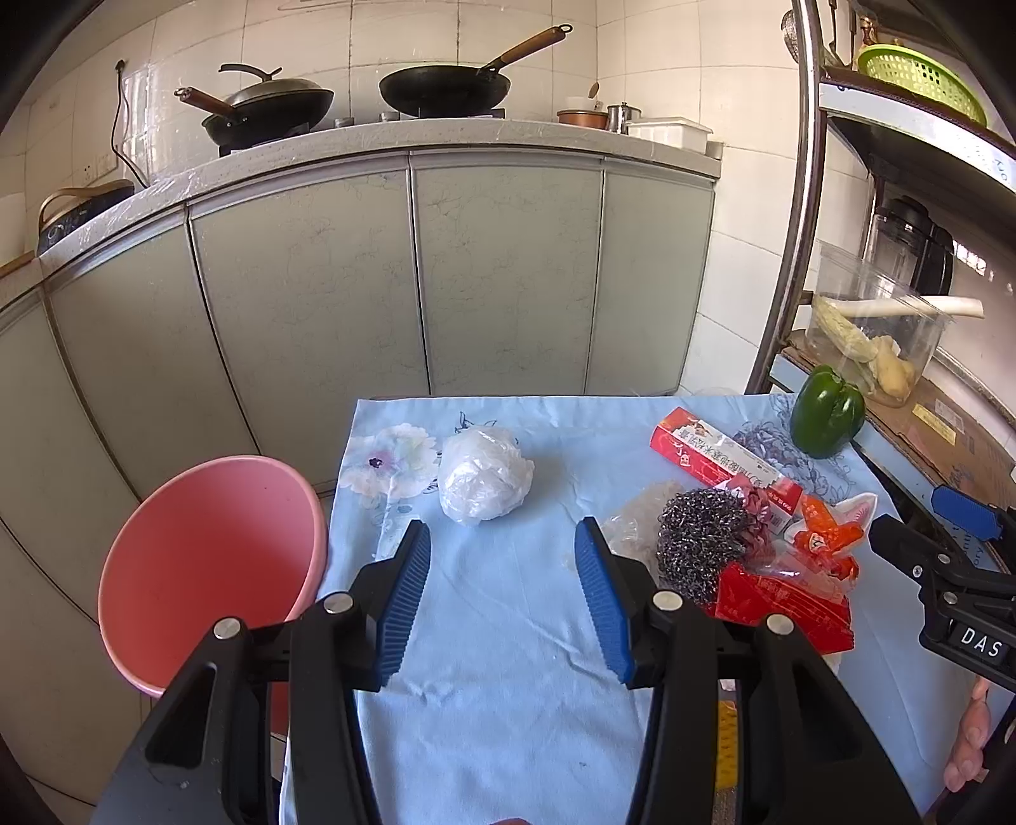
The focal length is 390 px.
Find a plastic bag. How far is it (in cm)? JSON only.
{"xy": [484, 476], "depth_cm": 23.6}
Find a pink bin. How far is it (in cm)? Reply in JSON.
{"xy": [230, 537], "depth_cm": 31.8}
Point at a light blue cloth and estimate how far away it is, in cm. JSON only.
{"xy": [502, 714], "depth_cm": 16.2}
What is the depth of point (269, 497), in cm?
30.9
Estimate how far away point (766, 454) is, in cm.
31.5
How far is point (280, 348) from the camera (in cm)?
63.0
